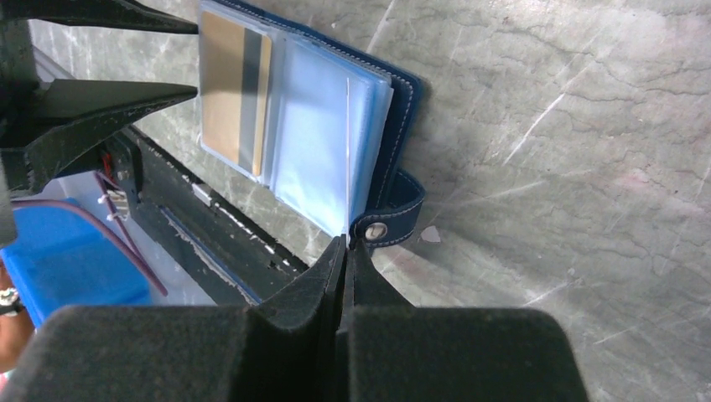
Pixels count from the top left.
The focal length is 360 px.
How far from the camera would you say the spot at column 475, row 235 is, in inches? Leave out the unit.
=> 6.1
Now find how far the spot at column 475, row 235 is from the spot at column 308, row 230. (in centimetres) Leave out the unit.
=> 11.3
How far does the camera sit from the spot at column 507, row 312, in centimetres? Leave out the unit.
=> 3.3
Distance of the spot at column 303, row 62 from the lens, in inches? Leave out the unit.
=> 6.6
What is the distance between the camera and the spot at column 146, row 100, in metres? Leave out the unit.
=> 0.199
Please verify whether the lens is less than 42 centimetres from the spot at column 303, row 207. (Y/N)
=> Y.
